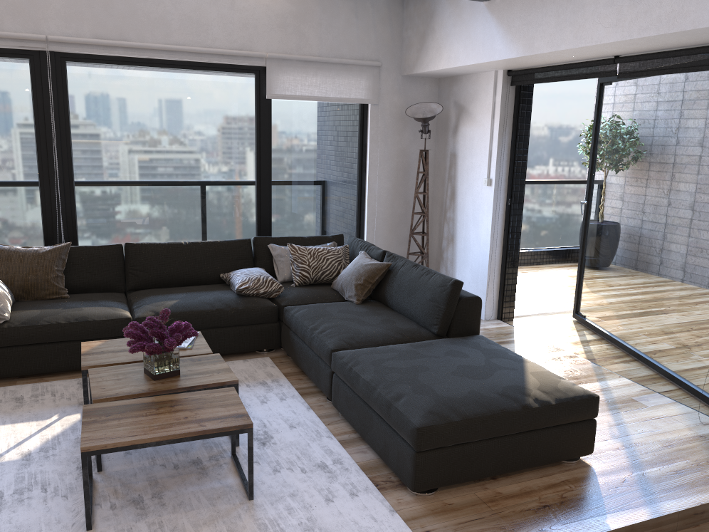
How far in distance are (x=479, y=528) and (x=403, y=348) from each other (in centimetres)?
118

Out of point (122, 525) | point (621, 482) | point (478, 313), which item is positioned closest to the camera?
point (122, 525)

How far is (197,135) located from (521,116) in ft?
8.69

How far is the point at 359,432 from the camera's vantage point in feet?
10.5

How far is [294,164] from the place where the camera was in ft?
18.3

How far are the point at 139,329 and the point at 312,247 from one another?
6.74 ft

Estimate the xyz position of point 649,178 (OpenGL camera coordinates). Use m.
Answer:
(2.10, 0.62, -4.49)

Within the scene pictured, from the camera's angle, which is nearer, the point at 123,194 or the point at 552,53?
the point at 552,53

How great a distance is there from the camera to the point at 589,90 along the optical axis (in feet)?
132

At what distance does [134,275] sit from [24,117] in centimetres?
144

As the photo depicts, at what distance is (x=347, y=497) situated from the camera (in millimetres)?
2682

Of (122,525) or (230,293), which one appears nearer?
(122,525)

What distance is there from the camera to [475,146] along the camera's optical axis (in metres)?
5.38

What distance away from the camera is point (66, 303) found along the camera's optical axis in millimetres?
4167

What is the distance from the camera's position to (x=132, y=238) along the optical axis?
17.0 ft

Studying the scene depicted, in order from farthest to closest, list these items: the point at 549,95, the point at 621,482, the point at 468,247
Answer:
the point at 549,95 → the point at 468,247 → the point at 621,482

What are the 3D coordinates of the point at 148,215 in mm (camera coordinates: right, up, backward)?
(-1689, 414, -5185)

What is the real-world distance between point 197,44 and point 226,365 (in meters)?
2.93

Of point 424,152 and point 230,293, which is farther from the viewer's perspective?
point 424,152

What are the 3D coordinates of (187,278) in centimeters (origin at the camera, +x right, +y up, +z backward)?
(-126, -10, -477)

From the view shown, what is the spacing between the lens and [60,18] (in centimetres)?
460

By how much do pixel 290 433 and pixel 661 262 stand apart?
282 centimetres

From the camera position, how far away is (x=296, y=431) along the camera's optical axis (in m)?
3.27
